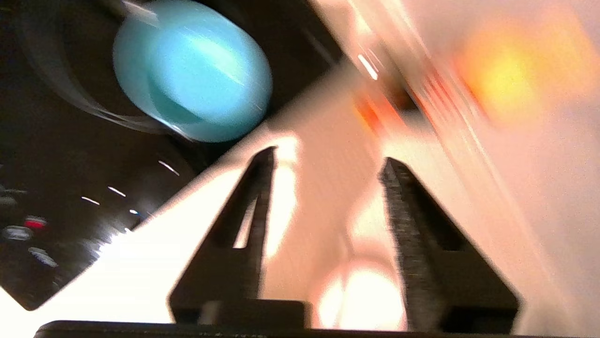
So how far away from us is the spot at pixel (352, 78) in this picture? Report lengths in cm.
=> 41 cm
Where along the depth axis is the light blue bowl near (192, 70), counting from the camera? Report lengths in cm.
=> 34 cm
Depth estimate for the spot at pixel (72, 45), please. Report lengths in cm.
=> 31 cm
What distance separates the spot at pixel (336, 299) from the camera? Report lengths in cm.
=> 40 cm
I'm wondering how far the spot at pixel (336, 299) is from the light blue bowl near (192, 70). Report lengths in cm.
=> 33 cm
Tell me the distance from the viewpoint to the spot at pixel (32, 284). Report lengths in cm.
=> 30 cm
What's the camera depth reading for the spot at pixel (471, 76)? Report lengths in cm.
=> 40 cm
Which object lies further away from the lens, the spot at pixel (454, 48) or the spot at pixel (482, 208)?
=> the spot at pixel (482, 208)
